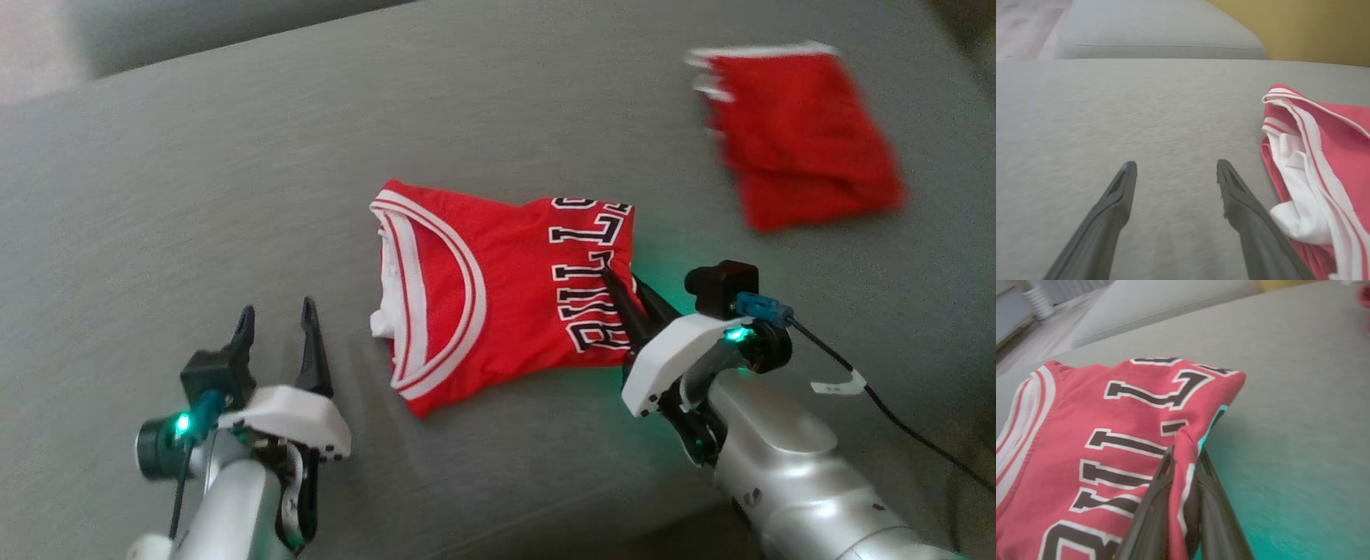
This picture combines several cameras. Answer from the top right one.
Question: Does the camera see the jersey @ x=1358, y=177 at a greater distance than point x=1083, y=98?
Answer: nope

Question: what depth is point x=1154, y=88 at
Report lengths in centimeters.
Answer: I'd estimate 23.5 centimeters.

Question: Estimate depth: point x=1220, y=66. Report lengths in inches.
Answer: Looks like 12.4 inches.

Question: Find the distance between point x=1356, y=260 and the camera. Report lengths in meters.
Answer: That's 0.096 meters.

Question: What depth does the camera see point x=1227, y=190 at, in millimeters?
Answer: Depth: 84 millimeters.

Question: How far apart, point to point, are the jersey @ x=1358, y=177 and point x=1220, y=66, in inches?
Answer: That's roughly 9.3 inches.

